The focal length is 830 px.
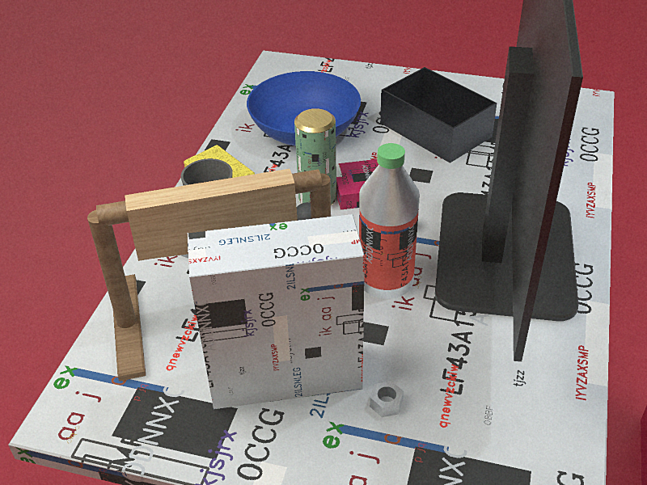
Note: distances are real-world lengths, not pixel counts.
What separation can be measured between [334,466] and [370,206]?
28.4 centimetres

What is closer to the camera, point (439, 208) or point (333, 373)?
point (333, 373)

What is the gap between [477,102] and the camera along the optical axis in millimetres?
1240

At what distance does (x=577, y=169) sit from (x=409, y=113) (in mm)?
255

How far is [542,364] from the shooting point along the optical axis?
3.037 ft

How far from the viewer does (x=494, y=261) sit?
3.395ft

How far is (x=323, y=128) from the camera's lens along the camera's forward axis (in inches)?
41.27

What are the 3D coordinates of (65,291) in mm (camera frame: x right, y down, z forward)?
(-687, 131, 2204)

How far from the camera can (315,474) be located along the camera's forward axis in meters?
0.828

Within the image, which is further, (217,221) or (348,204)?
(348,204)

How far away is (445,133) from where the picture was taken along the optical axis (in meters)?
1.185

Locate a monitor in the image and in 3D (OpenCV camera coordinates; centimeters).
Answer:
(522, 186), at (21.1, -6.0, 87.5)

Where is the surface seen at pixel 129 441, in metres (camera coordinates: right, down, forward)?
(-0.202, 0.208, 0.862)

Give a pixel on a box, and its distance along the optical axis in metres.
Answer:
[280,309], 0.802 metres

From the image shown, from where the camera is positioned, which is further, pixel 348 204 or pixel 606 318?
pixel 348 204

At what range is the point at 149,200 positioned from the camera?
33.94 inches

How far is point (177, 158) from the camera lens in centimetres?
263.7

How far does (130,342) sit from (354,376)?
264mm

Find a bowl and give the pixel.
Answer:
[298,97]

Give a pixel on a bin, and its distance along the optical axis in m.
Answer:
[442,107], 1.303 m

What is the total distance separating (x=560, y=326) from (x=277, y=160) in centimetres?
48.1
